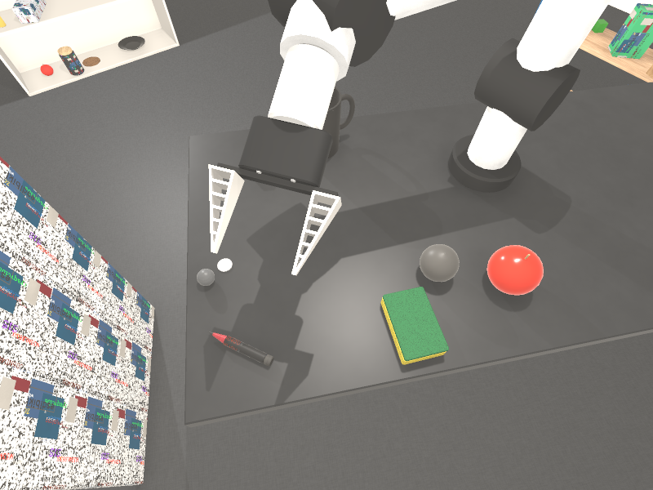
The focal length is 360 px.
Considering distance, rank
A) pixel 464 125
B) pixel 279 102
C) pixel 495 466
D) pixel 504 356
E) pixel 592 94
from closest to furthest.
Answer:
1. pixel 279 102
2. pixel 504 356
3. pixel 464 125
4. pixel 592 94
5. pixel 495 466

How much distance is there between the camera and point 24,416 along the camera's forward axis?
65.0cm

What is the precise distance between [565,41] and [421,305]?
38.5 cm

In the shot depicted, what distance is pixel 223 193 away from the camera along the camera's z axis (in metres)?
0.64

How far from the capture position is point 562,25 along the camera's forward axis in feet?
1.46

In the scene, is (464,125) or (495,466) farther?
(495,466)

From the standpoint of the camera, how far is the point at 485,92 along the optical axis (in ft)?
1.76

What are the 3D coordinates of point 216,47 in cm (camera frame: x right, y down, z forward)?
(-69.1, -124.2, 225.9)

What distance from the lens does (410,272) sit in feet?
1.84

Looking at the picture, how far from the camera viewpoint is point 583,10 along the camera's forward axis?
0.43 m

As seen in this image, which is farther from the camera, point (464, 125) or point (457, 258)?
point (464, 125)

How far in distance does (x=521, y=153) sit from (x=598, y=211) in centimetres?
17.0

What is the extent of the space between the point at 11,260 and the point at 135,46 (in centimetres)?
208.0

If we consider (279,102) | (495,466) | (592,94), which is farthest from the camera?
(495,466)

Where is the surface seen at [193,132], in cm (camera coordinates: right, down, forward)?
(-68.4, -57.5, 183.8)

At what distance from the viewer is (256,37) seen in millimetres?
2326

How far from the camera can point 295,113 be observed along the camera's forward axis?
326 mm

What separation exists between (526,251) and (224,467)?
1.04 meters

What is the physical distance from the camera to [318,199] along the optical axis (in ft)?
1.13

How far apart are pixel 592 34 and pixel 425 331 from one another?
1.57m

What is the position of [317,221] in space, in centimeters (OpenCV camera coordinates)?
(-0.8, -2.1, 32.7)

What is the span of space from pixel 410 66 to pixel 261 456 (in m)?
2.16

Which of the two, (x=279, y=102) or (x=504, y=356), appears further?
(x=504, y=356)
